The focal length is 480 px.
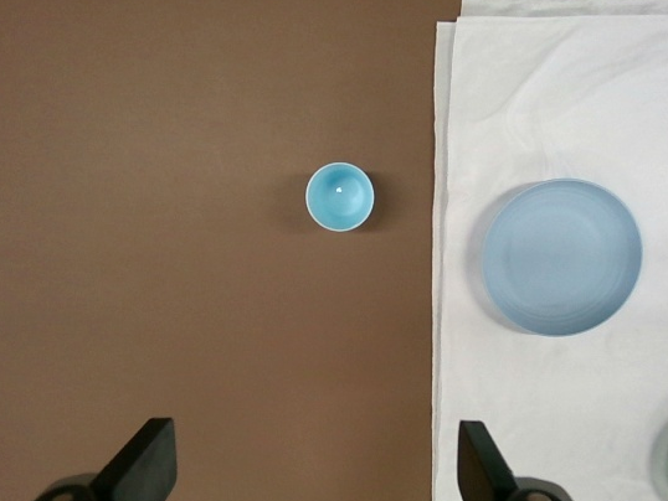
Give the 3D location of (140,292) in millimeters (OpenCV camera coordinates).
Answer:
(-256, 56, 642)

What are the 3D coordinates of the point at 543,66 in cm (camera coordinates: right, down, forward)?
(25.6, -22.5, 58.6)

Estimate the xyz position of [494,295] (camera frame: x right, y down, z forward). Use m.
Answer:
(0.205, 0.058, 0.606)

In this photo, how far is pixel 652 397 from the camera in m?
0.61

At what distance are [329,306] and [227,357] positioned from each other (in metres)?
0.15

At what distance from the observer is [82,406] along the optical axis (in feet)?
2.16

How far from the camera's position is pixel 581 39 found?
0.58 metres

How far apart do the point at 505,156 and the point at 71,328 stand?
0.61 meters

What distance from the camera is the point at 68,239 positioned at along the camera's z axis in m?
0.64

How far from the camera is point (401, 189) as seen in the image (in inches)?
24.11

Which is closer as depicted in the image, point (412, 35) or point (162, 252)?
point (412, 35)

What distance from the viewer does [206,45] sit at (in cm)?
60.8

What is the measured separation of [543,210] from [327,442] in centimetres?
41.5

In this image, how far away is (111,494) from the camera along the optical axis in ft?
0.37

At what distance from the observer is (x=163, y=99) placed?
618mm

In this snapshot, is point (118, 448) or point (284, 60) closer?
point (284, 60)

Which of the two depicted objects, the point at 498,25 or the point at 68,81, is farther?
the point at 68,81

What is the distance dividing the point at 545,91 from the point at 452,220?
19.3 centimetres

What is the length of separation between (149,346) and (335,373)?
0.829 ft

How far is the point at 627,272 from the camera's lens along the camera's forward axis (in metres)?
0.59

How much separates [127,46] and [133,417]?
1.595 feet
